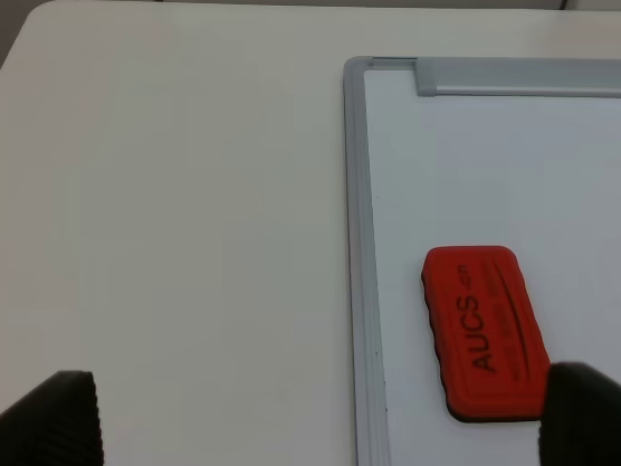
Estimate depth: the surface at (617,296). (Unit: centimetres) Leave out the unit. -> 43.3
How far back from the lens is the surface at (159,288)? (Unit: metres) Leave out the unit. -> 0.429
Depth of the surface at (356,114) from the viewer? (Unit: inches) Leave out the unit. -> 21.2
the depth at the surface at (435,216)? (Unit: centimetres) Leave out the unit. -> 47.3
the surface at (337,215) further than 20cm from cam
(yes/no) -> yes
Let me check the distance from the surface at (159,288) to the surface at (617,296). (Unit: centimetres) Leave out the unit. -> 28.8
